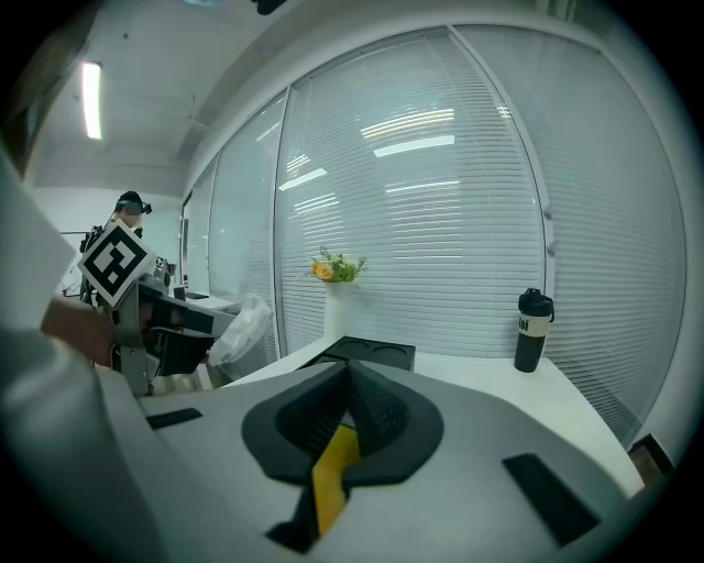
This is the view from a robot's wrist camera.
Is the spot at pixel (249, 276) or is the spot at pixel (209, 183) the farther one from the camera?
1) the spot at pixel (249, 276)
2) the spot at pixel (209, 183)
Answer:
2)
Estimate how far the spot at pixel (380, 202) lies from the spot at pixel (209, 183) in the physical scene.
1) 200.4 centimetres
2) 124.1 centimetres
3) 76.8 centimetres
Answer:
1)
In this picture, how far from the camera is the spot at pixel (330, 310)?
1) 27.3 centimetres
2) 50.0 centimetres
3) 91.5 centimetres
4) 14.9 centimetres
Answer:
2)
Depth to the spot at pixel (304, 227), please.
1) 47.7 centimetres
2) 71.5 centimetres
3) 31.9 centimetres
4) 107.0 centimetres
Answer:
2)
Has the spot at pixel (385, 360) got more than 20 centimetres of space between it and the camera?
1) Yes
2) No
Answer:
1)
